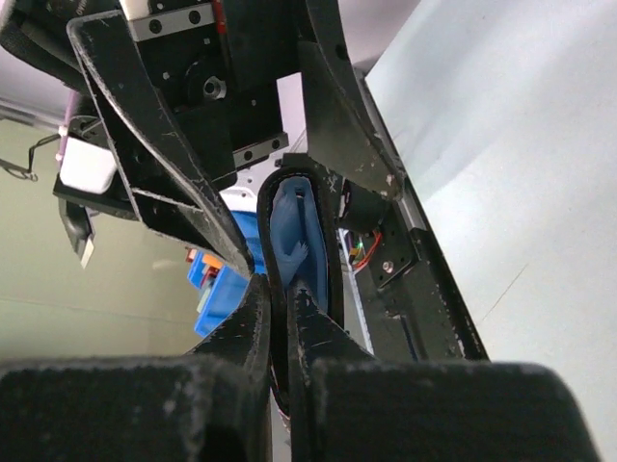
Euclidean distance the card holder @ column 300, row 242 to the point at column 399, row 282 (cm) = 37
the card holder @ column 300, row 242 range from camera (cm) = 14
camera depth of the point at column 580, row 40 (cm) = 38
the point at column 399, row 282 depth from viewpoint (cm) = 50
foreground pick, the point at column 119, row 299 vs the point at column 556, row 110 = point at column 556, row 110
